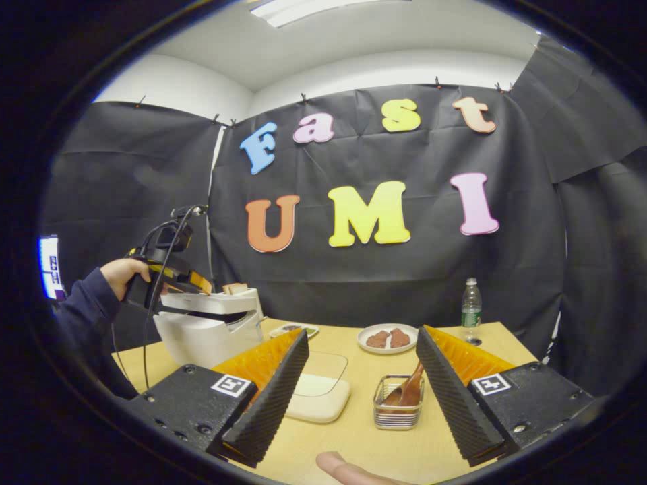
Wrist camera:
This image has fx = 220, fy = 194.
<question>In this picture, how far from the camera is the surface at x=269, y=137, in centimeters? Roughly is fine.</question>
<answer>About 113cm.</answer>
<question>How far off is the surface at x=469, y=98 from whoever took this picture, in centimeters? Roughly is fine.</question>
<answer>Roughly 72cm from the viewpoint.</answer>
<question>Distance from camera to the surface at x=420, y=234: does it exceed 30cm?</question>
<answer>Yes</answer>
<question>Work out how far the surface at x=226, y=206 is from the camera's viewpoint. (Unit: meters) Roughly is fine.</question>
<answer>I'd say 1.17m.</answer>
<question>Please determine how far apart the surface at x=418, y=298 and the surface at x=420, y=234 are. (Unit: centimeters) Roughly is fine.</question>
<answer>That's roughly 30cm.</answer>
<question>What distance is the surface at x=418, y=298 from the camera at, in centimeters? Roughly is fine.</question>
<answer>Its depth is about 77cm.</answer>
